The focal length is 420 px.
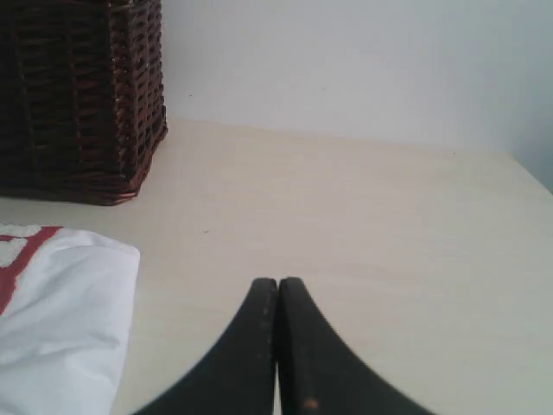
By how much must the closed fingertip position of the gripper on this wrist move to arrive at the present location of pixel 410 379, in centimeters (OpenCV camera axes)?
(10.0, 10.6, 20.0)

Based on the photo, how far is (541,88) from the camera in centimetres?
65.2

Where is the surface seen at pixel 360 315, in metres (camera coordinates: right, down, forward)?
(0.074, 0.106, 0.370)

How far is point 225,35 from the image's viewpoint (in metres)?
0.628

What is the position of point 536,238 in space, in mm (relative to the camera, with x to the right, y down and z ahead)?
(307, 54, 505)

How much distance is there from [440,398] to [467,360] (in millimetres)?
48

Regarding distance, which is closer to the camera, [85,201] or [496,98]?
[85,201]

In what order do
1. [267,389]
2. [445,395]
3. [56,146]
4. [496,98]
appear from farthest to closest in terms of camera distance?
[496,98], [56,146], [445,395], [267,389]

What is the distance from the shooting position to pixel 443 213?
0.531m

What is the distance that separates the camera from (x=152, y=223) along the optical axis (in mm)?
445

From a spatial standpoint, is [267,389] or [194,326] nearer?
[267,389]

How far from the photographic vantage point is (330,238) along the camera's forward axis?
1.511 feet

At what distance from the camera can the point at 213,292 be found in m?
0.370

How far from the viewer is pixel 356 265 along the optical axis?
1.398 ft

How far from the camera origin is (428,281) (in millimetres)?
418

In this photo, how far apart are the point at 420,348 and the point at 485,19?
481mm

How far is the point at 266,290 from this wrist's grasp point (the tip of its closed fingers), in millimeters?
17

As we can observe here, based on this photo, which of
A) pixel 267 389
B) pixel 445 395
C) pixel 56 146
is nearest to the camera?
pixel 267 389

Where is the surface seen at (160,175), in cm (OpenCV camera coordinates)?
(-14.3, -2.2, 53.2)

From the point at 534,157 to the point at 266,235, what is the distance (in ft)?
1.720

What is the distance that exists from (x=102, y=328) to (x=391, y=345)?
0.222m

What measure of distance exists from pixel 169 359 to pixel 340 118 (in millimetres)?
487

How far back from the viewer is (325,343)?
83mm

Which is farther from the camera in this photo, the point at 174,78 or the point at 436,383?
the point at 174,78

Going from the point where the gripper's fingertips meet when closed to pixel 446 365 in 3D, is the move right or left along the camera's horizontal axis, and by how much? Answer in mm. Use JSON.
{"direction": "right", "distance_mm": 132}

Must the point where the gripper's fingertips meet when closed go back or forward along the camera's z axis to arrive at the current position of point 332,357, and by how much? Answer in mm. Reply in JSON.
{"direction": "back", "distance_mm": 42}
